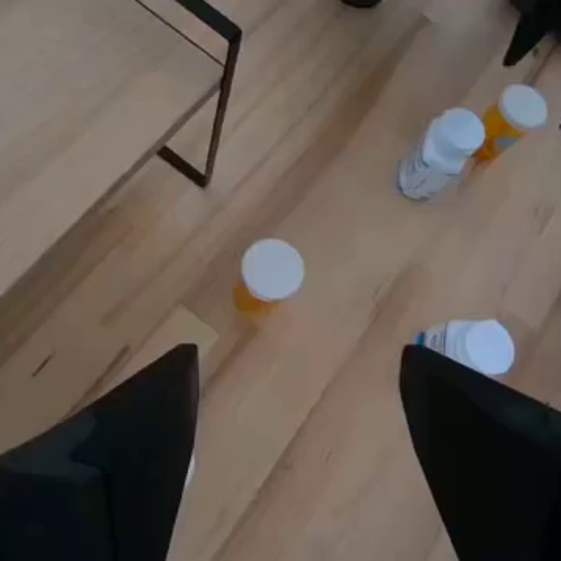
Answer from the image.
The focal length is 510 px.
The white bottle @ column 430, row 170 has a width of four centimetres.
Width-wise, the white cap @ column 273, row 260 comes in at four centimetres.
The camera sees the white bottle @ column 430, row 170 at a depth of forty-three centimetres.
